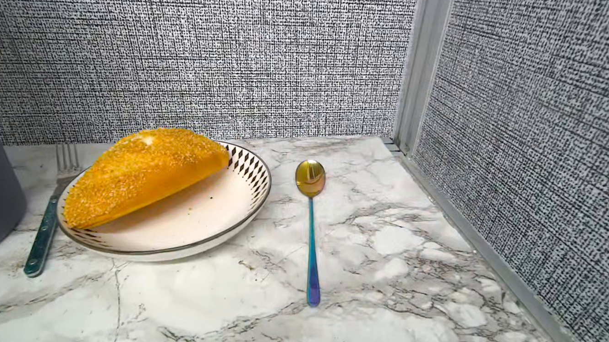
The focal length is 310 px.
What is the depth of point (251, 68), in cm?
47.5
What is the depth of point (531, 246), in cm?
34.4
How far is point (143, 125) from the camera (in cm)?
49.7
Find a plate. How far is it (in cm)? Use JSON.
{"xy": [197, 218], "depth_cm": 33.4}
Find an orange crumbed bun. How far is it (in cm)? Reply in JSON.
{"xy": [158, 160], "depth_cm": 28.9}
